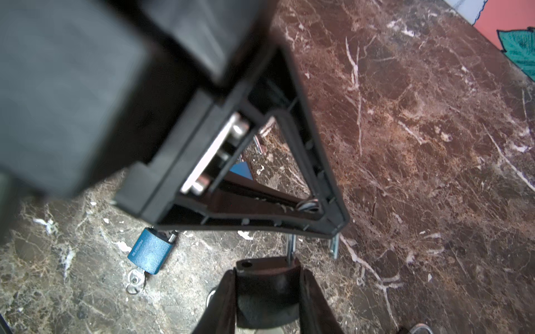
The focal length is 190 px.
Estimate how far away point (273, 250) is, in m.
0.227
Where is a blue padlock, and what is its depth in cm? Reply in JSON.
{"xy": [151, 249], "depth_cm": 20.9}
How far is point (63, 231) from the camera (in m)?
0.221
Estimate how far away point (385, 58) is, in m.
0.278
